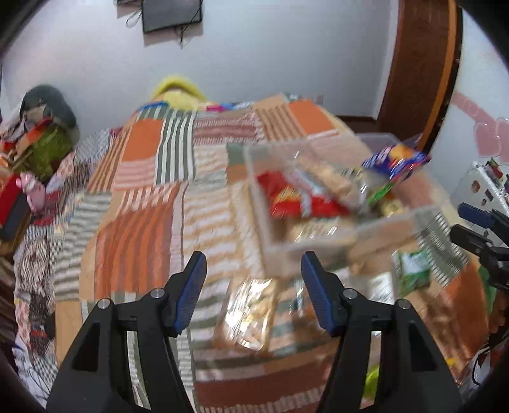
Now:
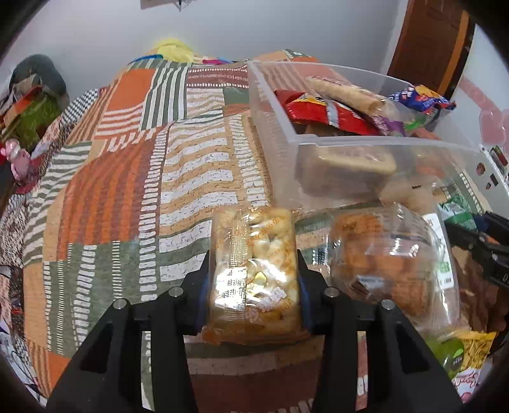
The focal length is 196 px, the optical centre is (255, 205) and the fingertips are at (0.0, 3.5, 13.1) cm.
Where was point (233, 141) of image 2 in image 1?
[235, 215]
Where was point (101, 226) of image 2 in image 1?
[138, 279]
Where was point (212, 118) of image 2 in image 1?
[218, 184]
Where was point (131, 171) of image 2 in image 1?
[157, 236]
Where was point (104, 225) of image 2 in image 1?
[140, 279]
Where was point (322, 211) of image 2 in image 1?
[299, 273]
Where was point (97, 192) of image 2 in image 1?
[130, 251]
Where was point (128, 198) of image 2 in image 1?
[158, 259]
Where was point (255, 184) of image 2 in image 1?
[252, 254]
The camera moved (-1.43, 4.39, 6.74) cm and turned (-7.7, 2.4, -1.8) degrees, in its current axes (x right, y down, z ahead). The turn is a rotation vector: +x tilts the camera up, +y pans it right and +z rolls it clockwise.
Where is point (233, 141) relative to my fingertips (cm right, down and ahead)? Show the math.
In image 1: (235, 215)
Lens distortion: small
With the camera's turn undone = (235, 215) rotated by (7.7, -2.4, 1.8) degrees = (227, 188)
Shift in y = 188 − 141 = 47 px
Pixels from centre = 188 − 205 = -17 px
Depth = (focal length × move down − pixels from centre × move ahead) ÷ shift = (196 × 4.39 − (-17) × 6.74) ÷ 47 = (860.44 − (-114.58)) ÷ 47 = 975.02 ÷ 47 = 20.7 cm
Right of the camera ≈ -2.4 cm
Down from the camera ≈ -7.1 cm
Offset = (right, down, depth) − fingertips = (-2.4, -7.1, 20.7) − (0.0, 3.5, 13.1) = (-2.4, -10.6, 7.6) cm
Between the fingers? no
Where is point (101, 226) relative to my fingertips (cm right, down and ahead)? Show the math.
In image 1: (138, 279)
Lens distortion: too large to triangulate
Depth ≈ 14.8 cm
Right of the camera ≈ -15.0 cm
Down from the camera ≈ 2.0 cm
Offset = (right, down, depth) − fingertips = (-15.0, 2.0, 14.8) − (0.0, 3.5, 13.1) = (-15.0, -1.5, 1.7) cm
Between the fingers? no
